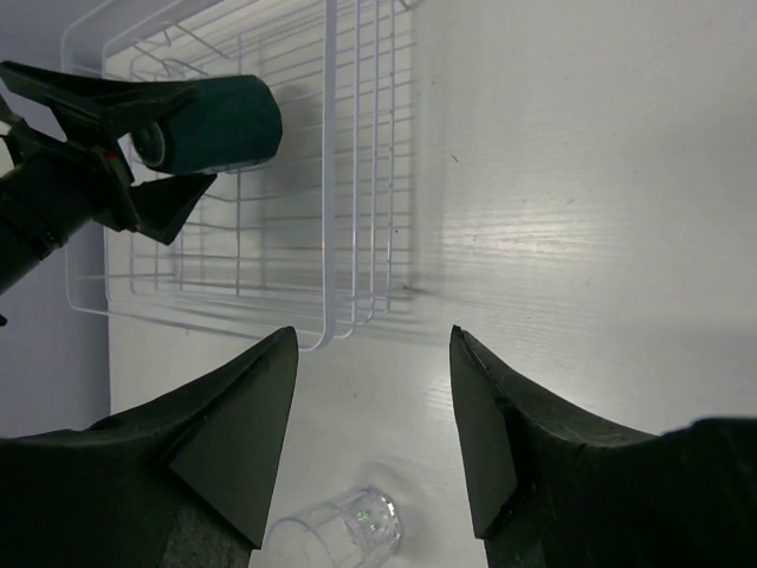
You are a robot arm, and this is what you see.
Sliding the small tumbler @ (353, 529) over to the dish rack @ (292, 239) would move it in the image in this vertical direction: up.
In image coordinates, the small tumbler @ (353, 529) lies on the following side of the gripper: left.
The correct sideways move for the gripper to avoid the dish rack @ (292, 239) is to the right.
